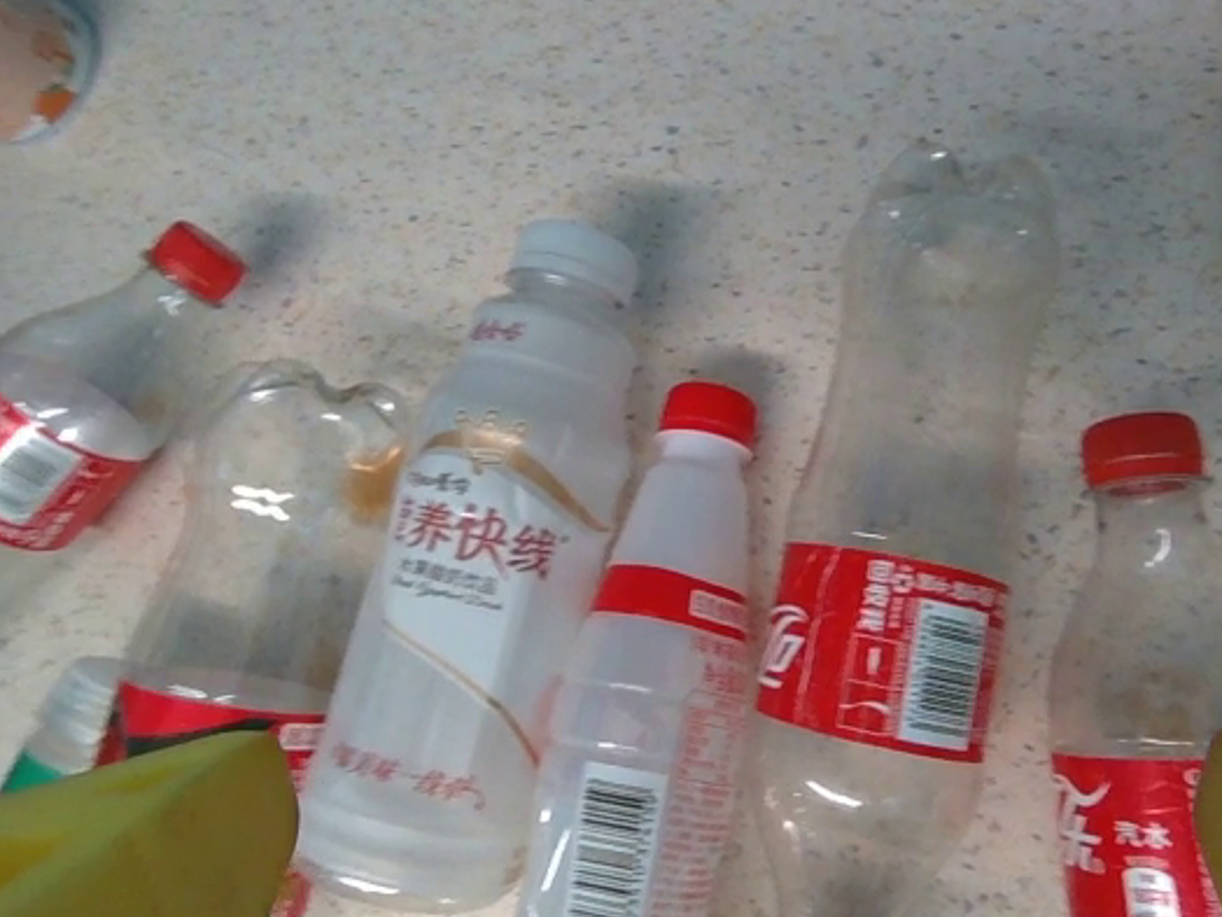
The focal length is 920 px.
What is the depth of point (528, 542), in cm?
25.2
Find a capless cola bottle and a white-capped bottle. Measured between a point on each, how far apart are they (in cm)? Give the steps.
Capless cola bottle: pixel (901, 617), depth ≈ 21.9 cm
White-capped bottle: pixel (481, 640), depth ≈ 24.6 cm
Difference in the image plane ≈ 10.9 cm
Depth difference = 24.6 − 21.9 = 2.7 cm
Distance = √(difference in the image plane² + depth difference²) = √(10.9² + 2.7²) = 11.2 cm
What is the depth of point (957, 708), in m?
0.219
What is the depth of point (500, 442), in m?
0.253
